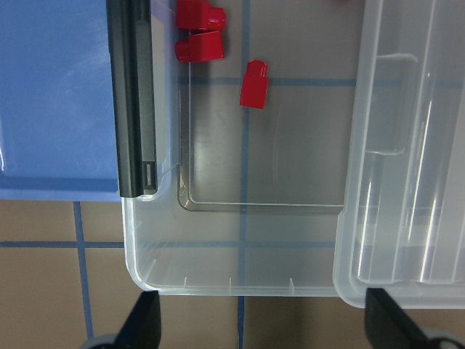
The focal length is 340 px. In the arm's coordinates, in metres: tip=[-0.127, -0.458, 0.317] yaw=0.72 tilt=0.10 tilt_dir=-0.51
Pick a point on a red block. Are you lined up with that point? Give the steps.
Red block: pixel (254, 83)
Going straight down, the gripper lands at: (236, 168)
Offset right in the image ≈ 0.024 m
Offset up in the image ≈ 0.114 m
Image right, in the arm's axes = (cos(yaw), sin(yaw)) = (cos(0.72), sin(0.72)) = (0.752, 0.659)
Image up, in the arm's axes = (-sin(yaw), cos(yaw)) = (-0.659, 0.752)
Move = offset right × image right + offset up × image up = 0.024 × (0.752, 0.659) + 0.114 × (-0.659, 0.752) = (-0.057, 0.102) m
New position = tip + move = (-0.127, -0.458) + (-0.057, 0.102) = (-0.184, -0.356) m
Length of the move = √((-0.057)² + 0.102²) = 0.117 m
Lined up (within 0.02 m)? 0.117 ≥ 0.02, so no
